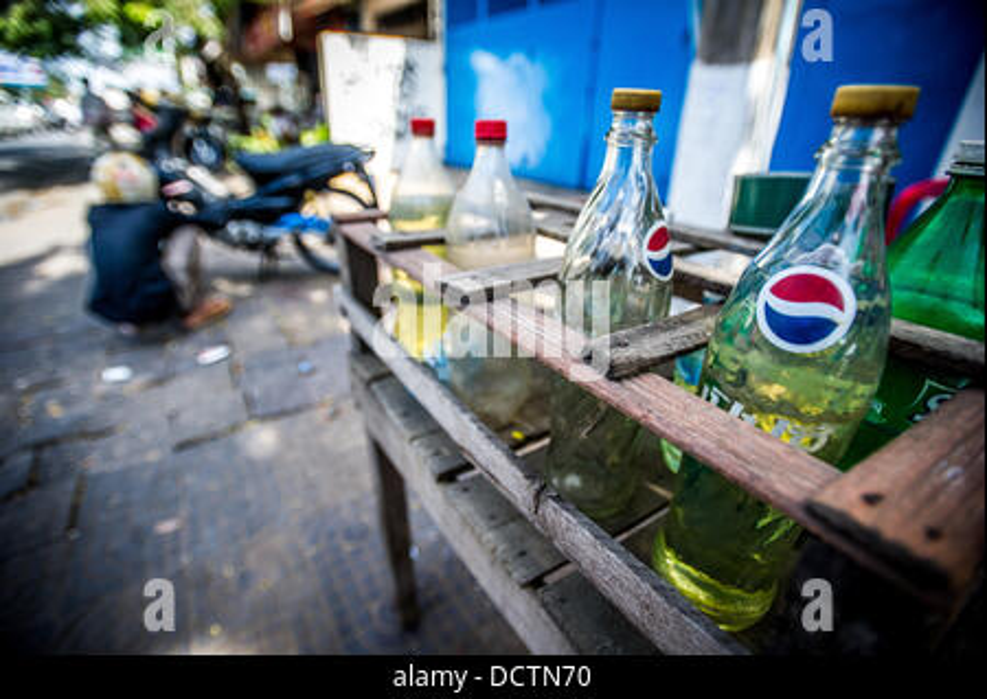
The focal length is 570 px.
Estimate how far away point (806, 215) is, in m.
0.449
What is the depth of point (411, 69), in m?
2.341
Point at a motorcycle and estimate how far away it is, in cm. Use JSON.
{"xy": [270, 193], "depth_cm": 280.3}
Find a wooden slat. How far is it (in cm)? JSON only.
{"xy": [656, 404], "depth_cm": 41.7}
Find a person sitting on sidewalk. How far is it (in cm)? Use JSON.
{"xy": [143, 253], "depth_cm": 227.2}
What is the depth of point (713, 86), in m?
1.131
